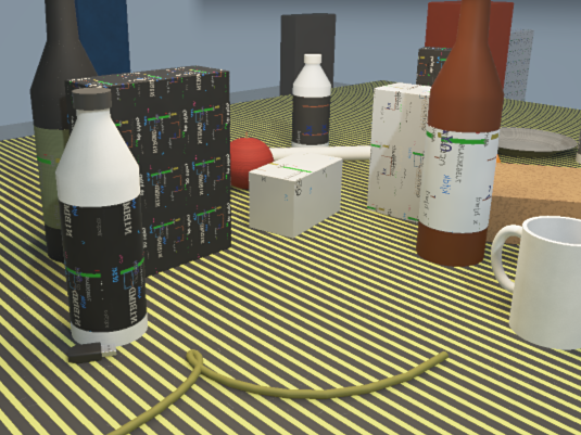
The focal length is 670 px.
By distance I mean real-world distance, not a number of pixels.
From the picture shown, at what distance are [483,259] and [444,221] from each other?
0.07 m

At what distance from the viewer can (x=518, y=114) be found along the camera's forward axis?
1.54m

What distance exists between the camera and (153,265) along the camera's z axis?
0.70m

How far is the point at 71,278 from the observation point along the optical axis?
554 mm

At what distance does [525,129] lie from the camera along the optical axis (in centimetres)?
130.1

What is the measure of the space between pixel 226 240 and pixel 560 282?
0.36 meters

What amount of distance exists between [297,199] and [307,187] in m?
0.03

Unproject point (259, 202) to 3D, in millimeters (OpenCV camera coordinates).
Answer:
(-39, -19, 820)

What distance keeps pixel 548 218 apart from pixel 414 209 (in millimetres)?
259

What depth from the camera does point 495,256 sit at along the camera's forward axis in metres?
0.65

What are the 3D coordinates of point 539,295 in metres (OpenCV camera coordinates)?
(0.211, 0.066, 0.579)

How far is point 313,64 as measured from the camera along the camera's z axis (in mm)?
1150

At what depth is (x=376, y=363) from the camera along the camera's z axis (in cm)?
55.7

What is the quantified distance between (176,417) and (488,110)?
16.91 inches

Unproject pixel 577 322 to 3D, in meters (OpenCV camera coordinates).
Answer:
(0.242, 0.089, 0.577)

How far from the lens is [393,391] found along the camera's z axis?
522 millimetres

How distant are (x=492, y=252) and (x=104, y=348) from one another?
36.9cm

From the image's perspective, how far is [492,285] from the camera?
2.296 feet
